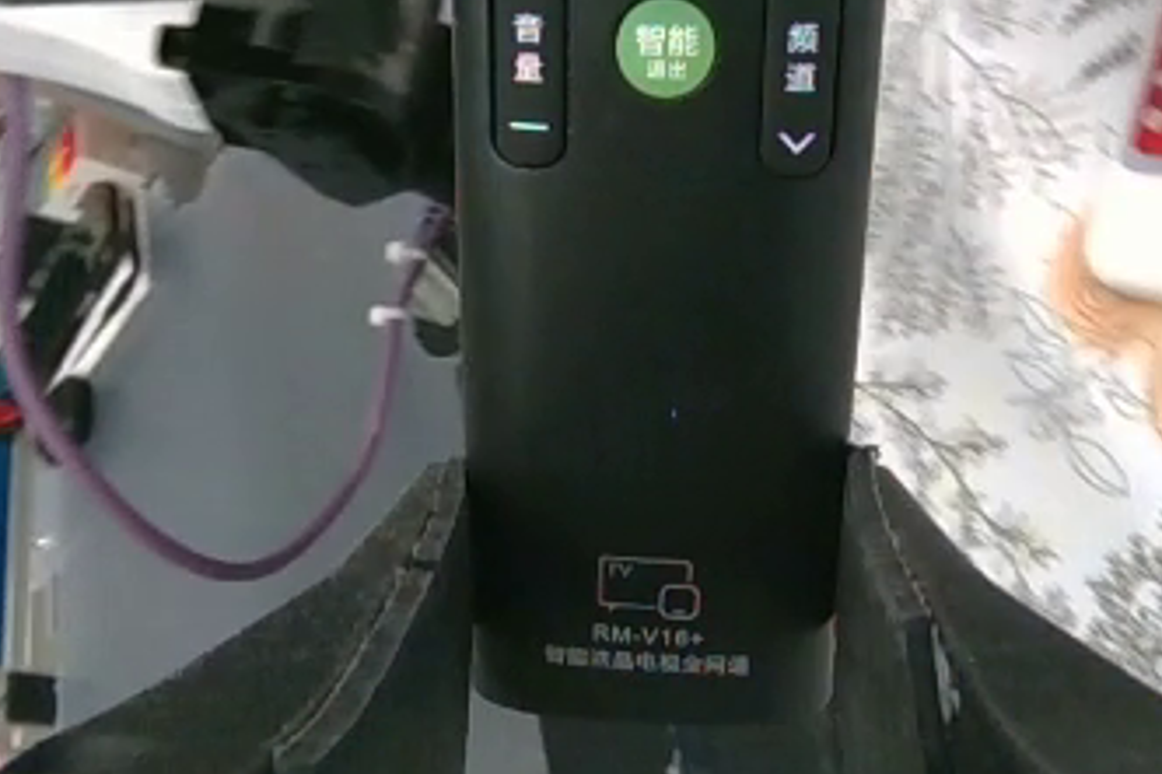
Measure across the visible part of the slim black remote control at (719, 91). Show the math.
Real size ≈ 3.6 cm
Edge pixels: (460, 91), (873, 91)
Size in the image = 873 − 460 = 413 px
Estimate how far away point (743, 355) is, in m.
0.128
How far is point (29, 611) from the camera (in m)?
0.806
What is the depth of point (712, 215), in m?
0.124
